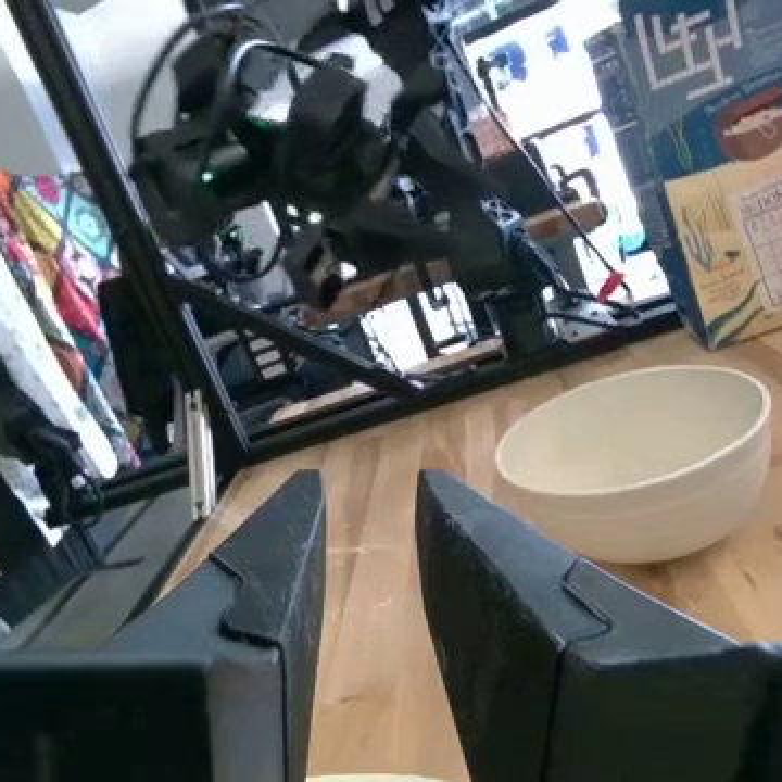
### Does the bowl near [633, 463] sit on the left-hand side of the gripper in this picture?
no

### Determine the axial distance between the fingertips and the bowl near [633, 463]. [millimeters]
about 312 mm

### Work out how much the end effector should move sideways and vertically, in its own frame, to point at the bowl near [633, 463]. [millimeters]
188 mm to the right and 146 mm down

